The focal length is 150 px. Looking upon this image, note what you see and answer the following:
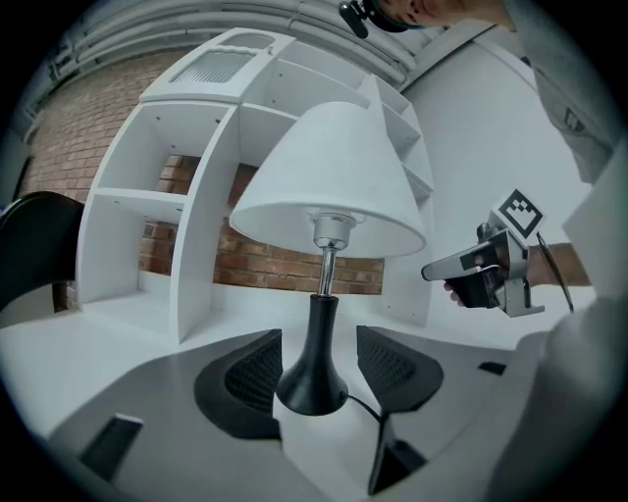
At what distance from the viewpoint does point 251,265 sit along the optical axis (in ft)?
1.667

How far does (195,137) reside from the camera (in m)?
0.292

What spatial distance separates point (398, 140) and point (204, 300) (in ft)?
3.258

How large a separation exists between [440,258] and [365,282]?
354 mm

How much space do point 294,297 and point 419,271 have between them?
478 mm

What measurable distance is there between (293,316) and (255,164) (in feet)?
1.782

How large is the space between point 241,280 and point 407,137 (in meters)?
0.952

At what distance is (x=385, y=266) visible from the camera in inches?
26.24

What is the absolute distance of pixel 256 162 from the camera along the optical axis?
17.57 inches

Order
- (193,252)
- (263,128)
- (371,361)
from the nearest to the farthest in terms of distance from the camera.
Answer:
1. (371,361)
2. (193,252)
3. (263,128)

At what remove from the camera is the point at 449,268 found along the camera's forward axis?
16.3 cm

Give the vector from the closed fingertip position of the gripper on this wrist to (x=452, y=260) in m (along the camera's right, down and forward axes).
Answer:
(0.179, -0.042, 0.049)

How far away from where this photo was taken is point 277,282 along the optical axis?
53.9 cm

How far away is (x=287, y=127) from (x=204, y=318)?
52.6 centimetres

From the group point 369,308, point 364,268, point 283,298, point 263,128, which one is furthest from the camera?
point 364,268

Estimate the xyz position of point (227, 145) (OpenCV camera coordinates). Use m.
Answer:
(-0.204, -0.247, 0.269)

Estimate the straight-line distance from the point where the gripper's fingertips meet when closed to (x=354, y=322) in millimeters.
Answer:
440

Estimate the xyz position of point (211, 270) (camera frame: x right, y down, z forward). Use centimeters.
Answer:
(-29.4, 5.1, 36.8)

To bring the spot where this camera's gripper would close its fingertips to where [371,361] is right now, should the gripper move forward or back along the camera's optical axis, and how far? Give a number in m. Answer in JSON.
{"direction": "back", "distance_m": 0.022}

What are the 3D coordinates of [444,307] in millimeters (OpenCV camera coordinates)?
(455, 196, 409)

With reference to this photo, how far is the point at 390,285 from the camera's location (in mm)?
624

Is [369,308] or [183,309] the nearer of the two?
[183,309]

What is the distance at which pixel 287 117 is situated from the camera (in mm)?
270

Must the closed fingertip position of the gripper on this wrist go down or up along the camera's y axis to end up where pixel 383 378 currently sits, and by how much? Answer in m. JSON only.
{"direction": "down", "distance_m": 0.026}

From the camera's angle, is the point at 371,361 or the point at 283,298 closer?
the point at 371,361

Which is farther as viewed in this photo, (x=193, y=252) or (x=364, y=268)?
(x=364, y=268)

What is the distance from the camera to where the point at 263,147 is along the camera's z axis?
0.374m
